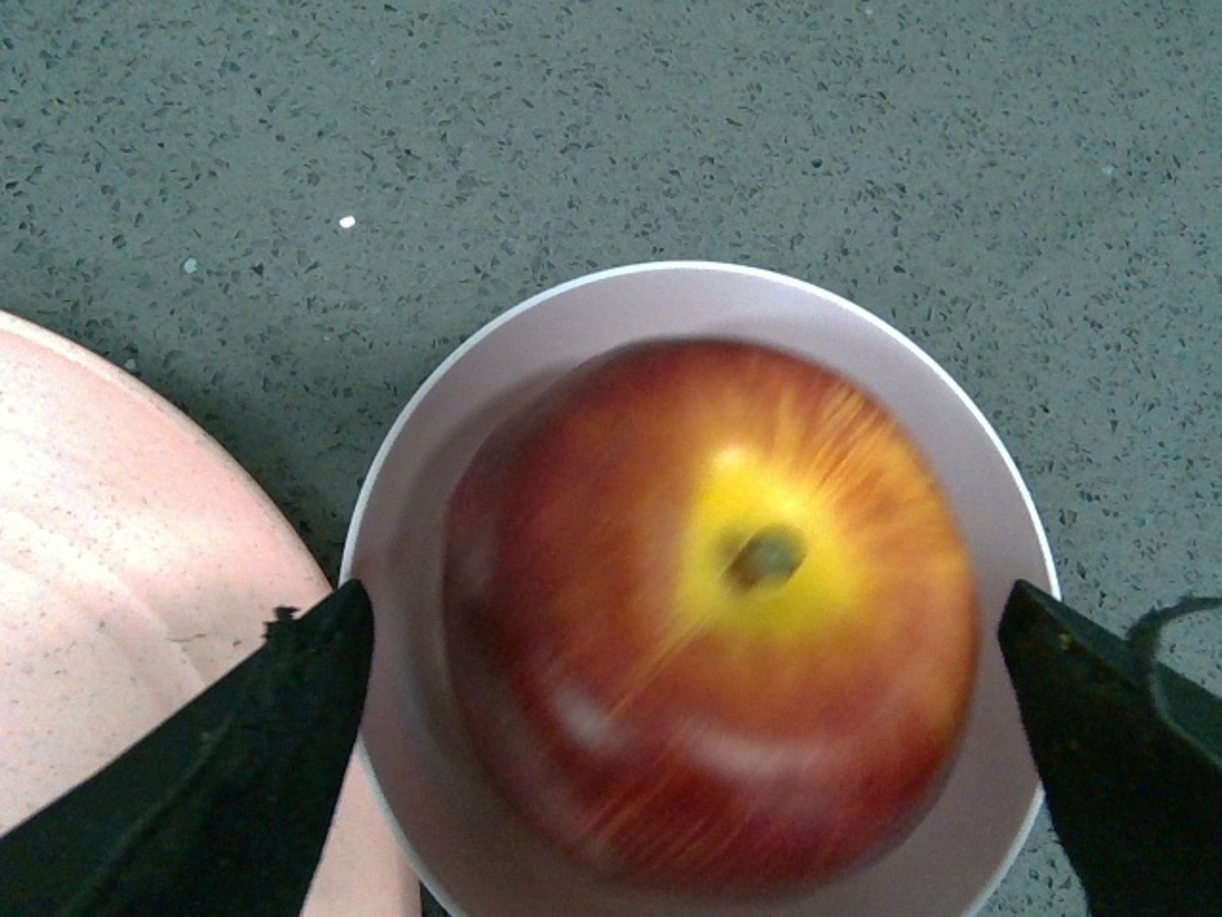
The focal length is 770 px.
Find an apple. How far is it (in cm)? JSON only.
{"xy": [711, 616], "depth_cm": 8.9}
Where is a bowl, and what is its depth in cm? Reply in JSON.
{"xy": [506, 883], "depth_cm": 10.8}
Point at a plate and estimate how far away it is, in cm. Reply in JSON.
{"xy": [149, 558], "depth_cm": 13.7}
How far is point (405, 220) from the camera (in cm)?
17.8
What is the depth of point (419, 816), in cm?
10.7
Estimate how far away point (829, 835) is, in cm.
8.7
